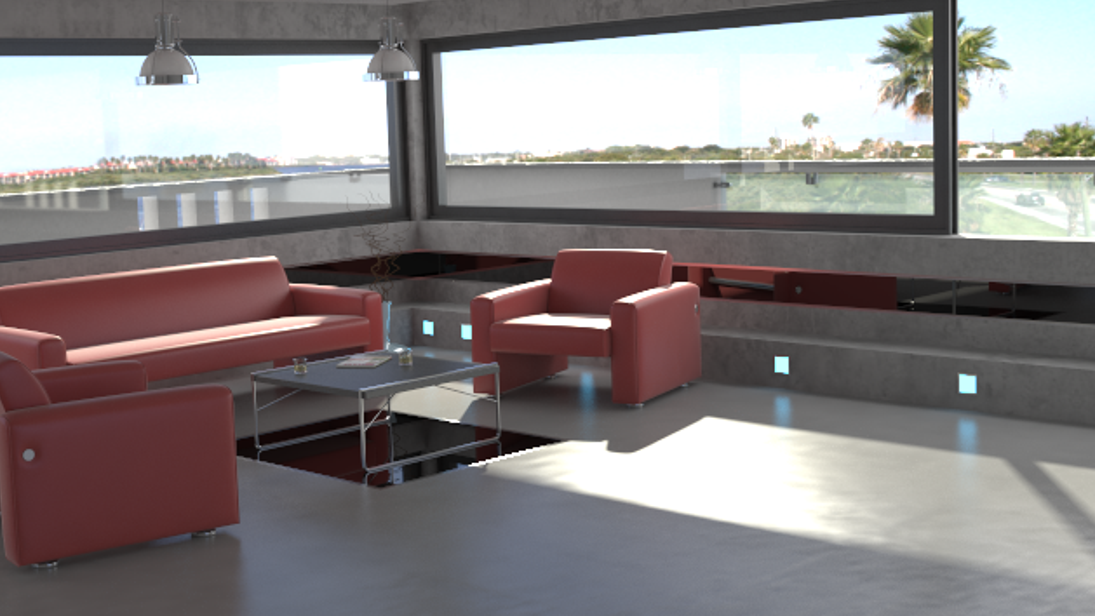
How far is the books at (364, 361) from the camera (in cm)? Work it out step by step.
Opposite edges: (337, 364), (391, 359)
Actual size ≈ 31.8 cm
Size in pixels = √((391 − 337)² + (364 − 359)²) = 54 px
Focal length ≈ 1540 px
Depth = focal length × actual size / size in pixels = 1540 × 31.8 / 54 = 906.9 cm
